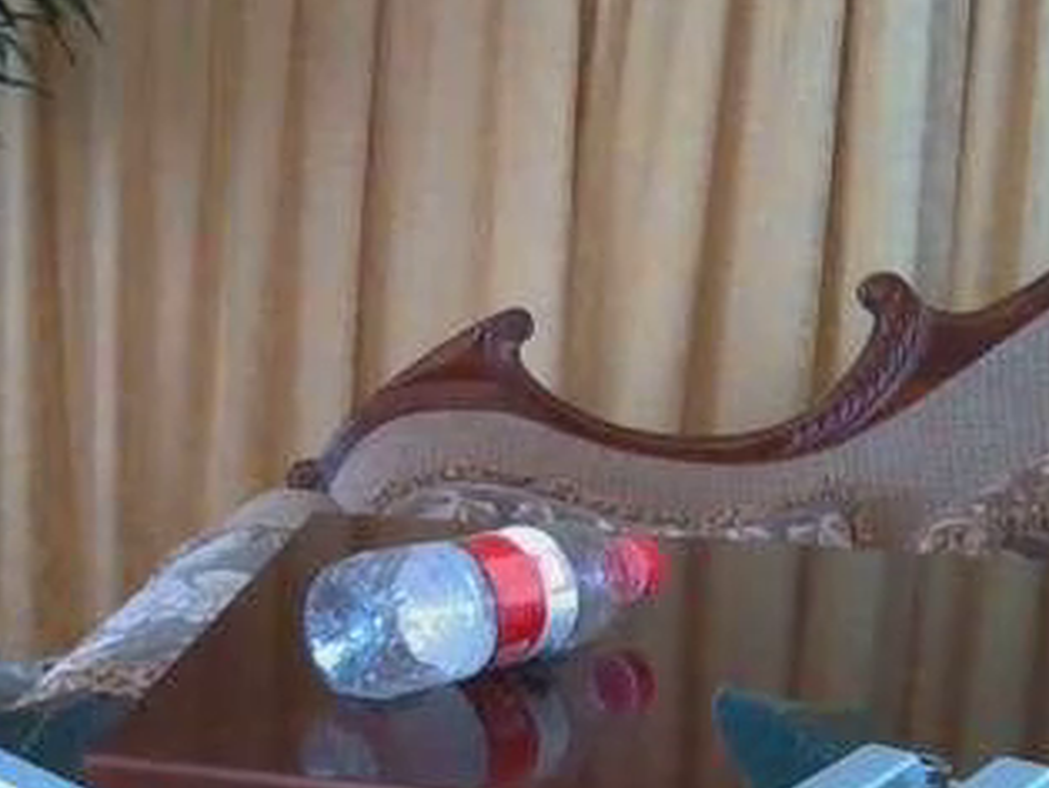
<question>Distance of the bottle at (409, 619) from the lens in cm? Just the number.</question>
<answer>55.5</answer>
<question>Is the breadth of the bottle at (409, 619) smaller than 4 centimeters?</question>
<answer>no</answer>
